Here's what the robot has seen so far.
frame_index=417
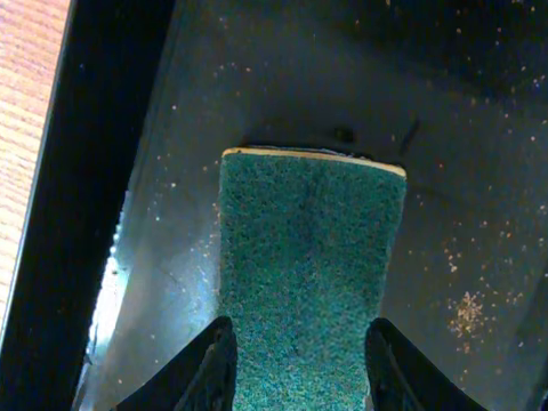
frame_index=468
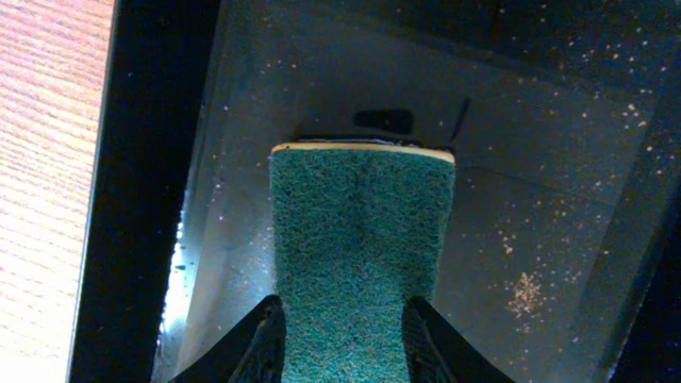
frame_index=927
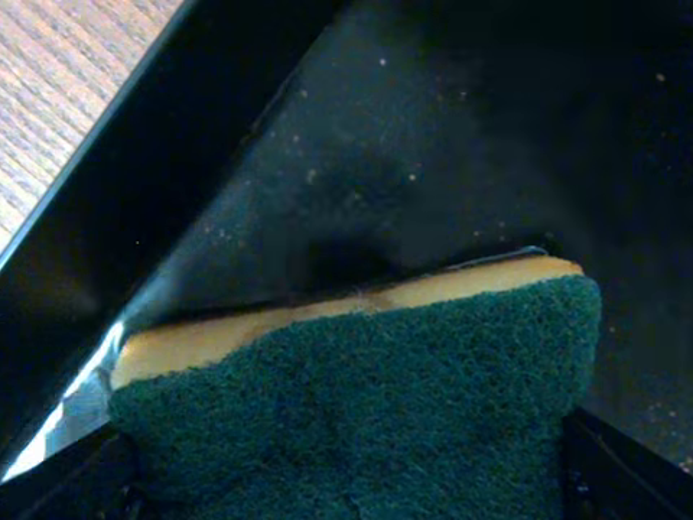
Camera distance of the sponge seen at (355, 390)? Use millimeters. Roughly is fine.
about 77 millimeters
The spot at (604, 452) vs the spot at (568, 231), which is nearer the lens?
the spot at (604, 452)
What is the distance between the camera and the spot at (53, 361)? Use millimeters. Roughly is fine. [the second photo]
about 150 millimeters
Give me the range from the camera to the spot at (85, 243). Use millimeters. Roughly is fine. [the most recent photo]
about 75 millimeters
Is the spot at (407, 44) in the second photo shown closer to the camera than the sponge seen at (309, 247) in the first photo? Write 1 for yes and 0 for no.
0
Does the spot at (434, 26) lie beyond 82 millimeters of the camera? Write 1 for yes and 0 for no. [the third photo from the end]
1
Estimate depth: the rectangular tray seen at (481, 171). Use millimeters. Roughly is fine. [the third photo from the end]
about 127 millimeters
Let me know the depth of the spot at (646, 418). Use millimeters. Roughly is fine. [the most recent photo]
about 112 millimeters
